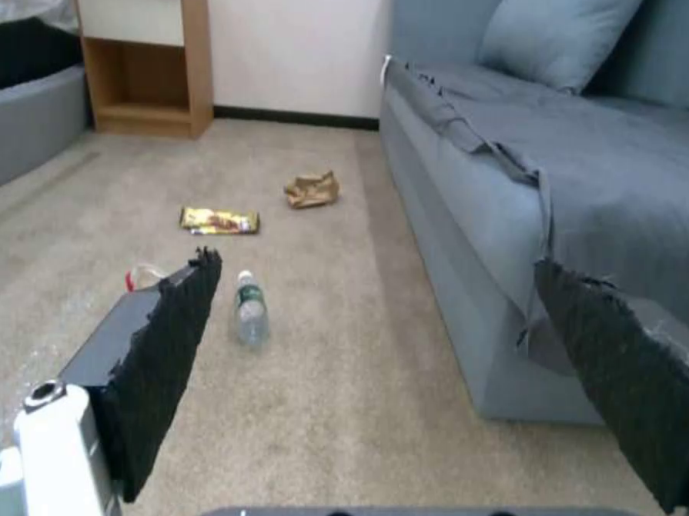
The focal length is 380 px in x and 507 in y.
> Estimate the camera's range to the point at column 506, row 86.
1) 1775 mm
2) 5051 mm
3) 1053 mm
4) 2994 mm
3
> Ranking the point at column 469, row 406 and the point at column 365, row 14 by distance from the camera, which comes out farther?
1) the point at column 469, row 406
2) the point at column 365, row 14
2
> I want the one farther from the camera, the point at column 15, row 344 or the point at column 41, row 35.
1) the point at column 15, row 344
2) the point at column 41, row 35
2
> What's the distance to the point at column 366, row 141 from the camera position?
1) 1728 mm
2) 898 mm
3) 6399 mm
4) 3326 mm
1
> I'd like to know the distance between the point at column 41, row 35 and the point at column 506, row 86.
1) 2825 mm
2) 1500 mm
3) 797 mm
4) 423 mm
2
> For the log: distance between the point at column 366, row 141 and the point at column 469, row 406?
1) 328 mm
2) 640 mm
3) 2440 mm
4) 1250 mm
4
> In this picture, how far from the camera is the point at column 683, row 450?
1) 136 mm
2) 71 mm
2
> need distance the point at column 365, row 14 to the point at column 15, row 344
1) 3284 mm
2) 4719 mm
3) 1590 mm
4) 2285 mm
3
